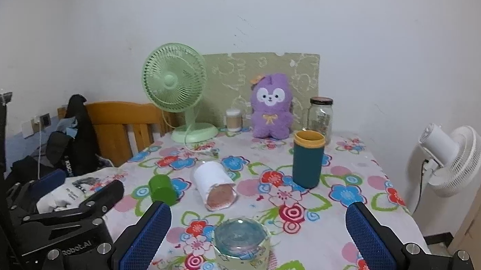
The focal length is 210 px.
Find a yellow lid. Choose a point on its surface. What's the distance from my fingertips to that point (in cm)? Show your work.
Where the fingertips would meet: pixel (259, 201), depth ~ 12.9 cm
Yellow lid: pixel (306, 142), depth ~ 38.9 cm
Ahead = object depth - fingertip depth = 38.9 - 12.9 = 26.0 cm
Right of the fingertips ~ 8.9 cm
Down from the fingertips ~ -3.9 cm
Total distance = sqrt(ahead**2 + right**2 + down**2) = sqrt(26.0**2 + 8.9**2 + (-3.9)**2) = 27.8 cm
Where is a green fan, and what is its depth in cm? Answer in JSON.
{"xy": [174, 69], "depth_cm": 55.4}
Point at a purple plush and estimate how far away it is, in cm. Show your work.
Location: (271, 95)
Opposite edges: (270, 74), (272, 137)
Apparent span = sqrt((272 - 270)**2 + (137 - 74)**2) = 63 px
Physical span ~ 22.0 cm
Depth = focal length * physical span / apparent span = 210 * 22.0 / 63 = 73.3 cm
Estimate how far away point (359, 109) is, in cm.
71.8
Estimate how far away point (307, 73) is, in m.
0.707
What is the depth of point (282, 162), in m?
0.540
